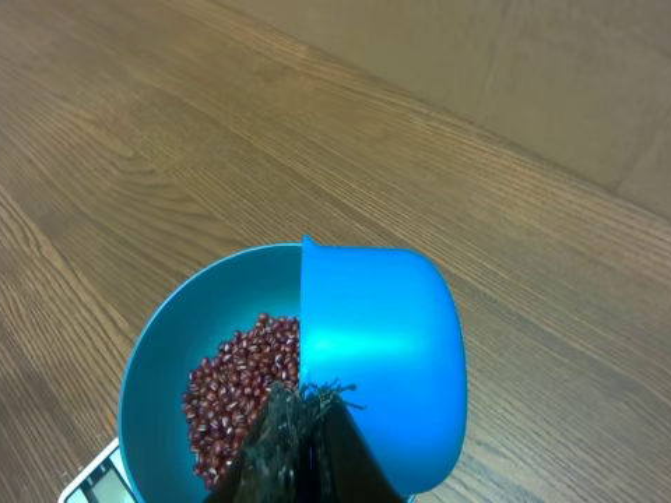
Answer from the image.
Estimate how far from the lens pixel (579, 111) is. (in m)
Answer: 0.39
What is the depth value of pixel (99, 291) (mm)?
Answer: 385
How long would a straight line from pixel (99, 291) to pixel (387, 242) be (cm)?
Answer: 25
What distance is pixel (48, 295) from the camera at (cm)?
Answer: 39
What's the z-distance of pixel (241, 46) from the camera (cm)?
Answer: 58
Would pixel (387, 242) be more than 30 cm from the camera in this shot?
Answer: yes
